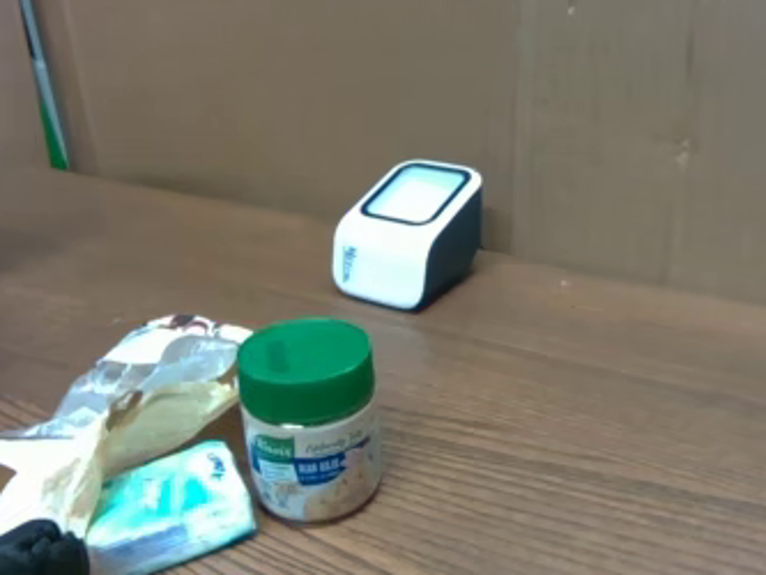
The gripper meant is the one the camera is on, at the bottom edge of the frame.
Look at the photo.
Give the lateral move that would center the gripper on the jar.
Around 75 mm to the left.
Along the line the hand is pointing, how far ahead of the fingertips does the jar lie?
221 mm more.
